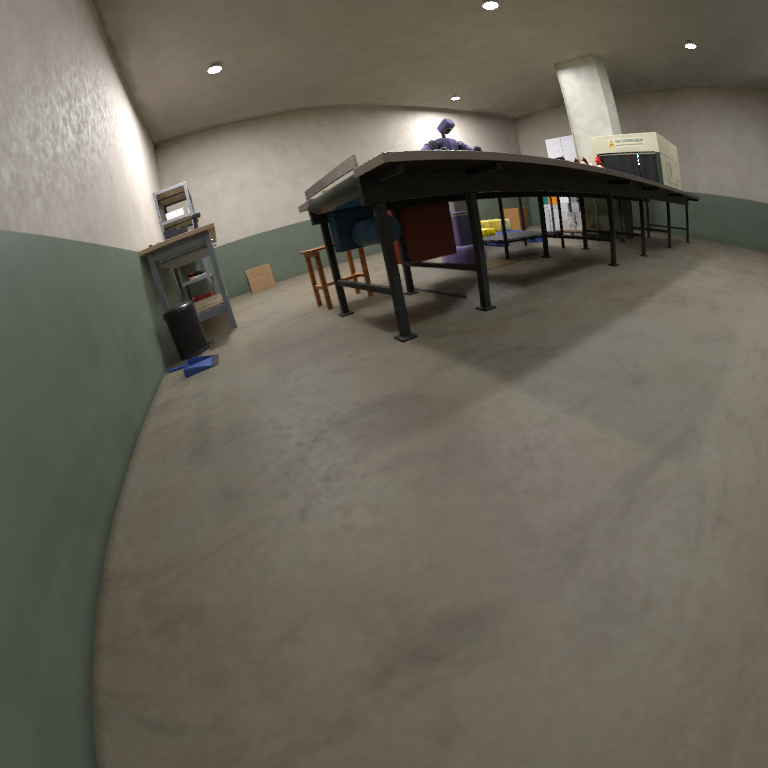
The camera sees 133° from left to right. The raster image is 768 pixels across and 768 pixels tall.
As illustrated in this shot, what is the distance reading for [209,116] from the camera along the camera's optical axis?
330.8 cm

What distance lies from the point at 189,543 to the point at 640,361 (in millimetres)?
1408

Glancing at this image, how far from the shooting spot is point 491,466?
26.45 inches

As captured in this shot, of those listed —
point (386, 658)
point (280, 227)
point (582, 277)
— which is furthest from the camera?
point (280, 227)

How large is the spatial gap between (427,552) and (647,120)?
789.2 cm

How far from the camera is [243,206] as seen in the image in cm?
449.5

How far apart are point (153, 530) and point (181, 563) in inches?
7.05

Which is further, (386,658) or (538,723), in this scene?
(386,658)

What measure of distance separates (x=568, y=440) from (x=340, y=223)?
162.9cm

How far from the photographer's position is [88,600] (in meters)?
0.409

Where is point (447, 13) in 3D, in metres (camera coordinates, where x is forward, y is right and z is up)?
(1.898, 0.687, 4.010)

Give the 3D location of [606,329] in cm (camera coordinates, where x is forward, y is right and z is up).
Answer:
(114.5, 92.0, 22.5)

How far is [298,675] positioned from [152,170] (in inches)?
209.24

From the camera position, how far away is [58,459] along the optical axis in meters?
0.539

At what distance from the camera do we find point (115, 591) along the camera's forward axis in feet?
1.547

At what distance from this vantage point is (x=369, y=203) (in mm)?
1162

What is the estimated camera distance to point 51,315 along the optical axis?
25.78 inches

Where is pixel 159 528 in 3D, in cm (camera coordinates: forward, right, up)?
(65.6, -57.4, -37.0)

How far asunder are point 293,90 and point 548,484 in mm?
5583

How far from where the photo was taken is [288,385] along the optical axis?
1270 millimetres

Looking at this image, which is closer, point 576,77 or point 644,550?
point 644,550

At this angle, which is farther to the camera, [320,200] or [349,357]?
[320,200]

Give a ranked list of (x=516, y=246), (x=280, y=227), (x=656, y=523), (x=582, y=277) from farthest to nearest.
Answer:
(x=280, y=227), (x=516, y=246), (x=582, y=277), (x=656, y=523)
